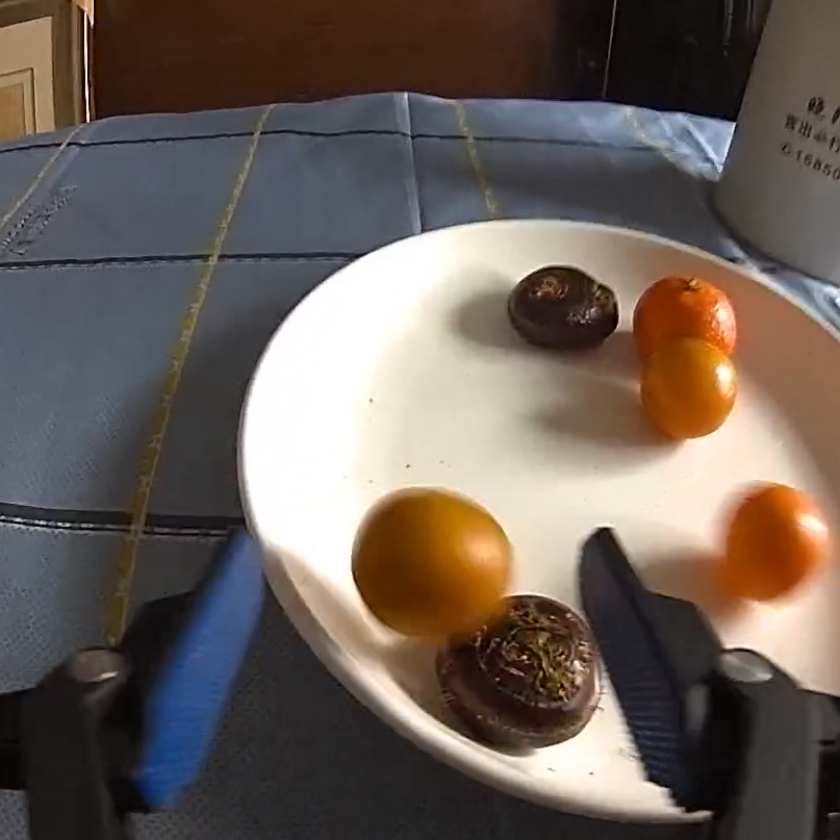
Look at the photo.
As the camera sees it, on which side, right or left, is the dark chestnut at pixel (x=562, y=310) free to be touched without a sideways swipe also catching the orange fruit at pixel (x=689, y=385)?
Left
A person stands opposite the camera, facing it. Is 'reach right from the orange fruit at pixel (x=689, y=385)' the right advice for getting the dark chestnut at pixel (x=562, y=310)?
Yes
